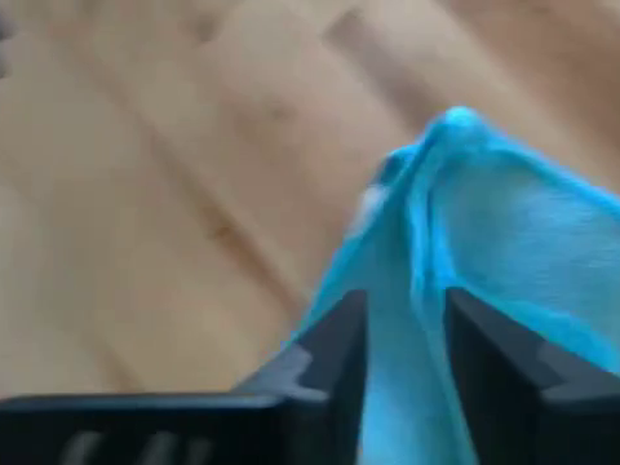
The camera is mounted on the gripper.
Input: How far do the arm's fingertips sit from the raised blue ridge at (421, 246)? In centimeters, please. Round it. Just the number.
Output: 6
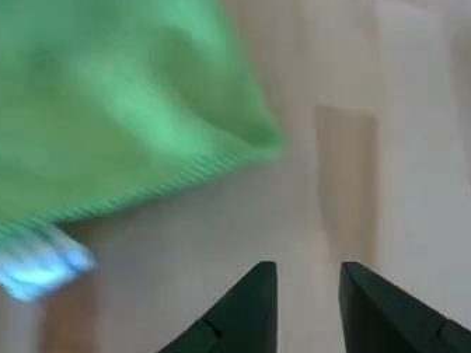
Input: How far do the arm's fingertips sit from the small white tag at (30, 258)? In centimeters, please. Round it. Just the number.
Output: 8
